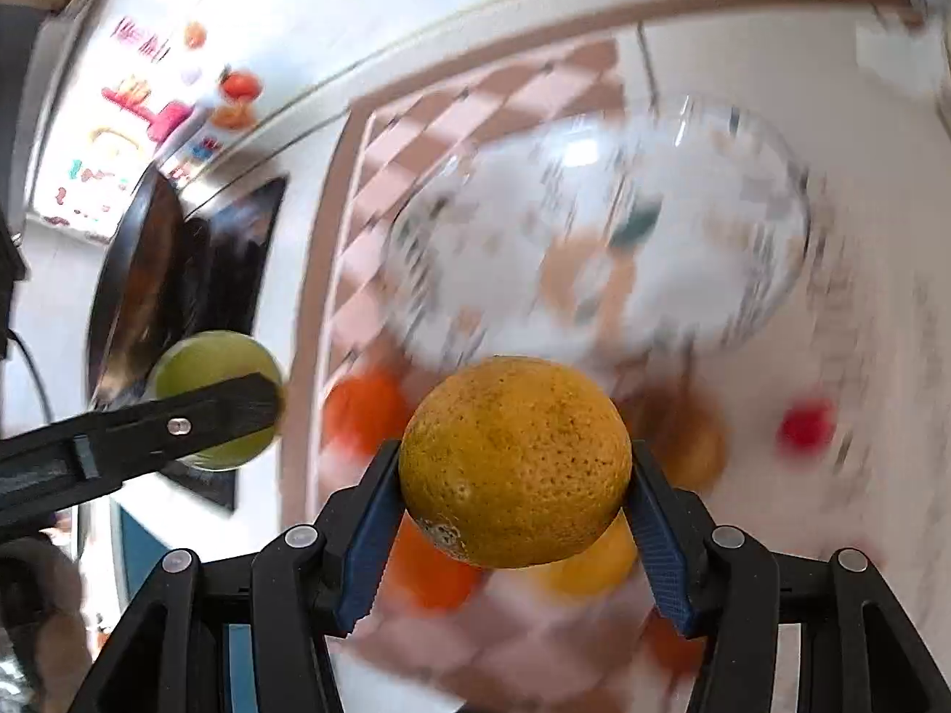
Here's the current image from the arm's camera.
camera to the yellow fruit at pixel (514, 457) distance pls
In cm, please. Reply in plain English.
The distance from the camera to the yellow fruit at pixel (514, 457) is 8.8 cm.
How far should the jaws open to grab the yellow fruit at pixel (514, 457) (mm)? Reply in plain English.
Edge to edge, the yellow fruit at pixel (514, 457) spans 54 mm.
